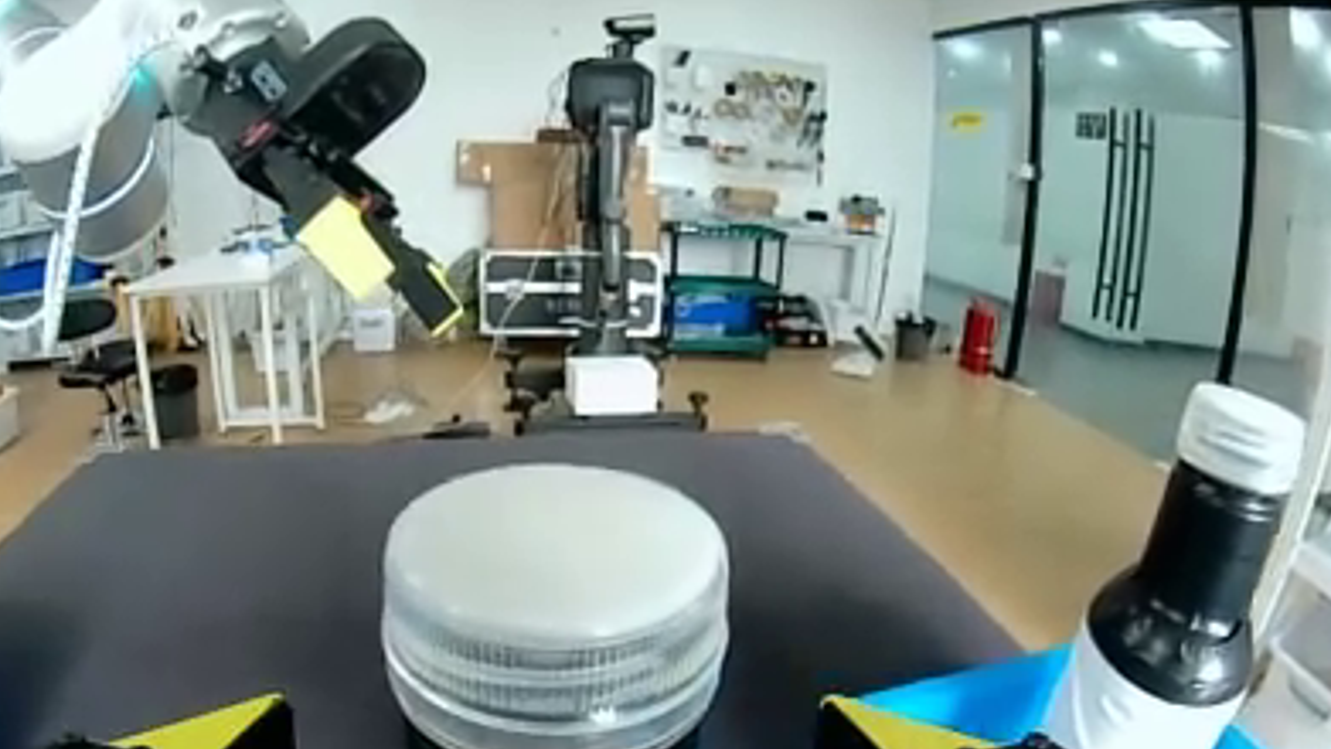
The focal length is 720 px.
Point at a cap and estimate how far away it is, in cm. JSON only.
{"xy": [553, 597], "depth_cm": 7.0}
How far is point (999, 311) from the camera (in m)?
3.942
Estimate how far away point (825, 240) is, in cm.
437.5
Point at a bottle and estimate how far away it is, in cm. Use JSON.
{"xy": [1159, 675], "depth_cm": 14.1}
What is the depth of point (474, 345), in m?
3.975
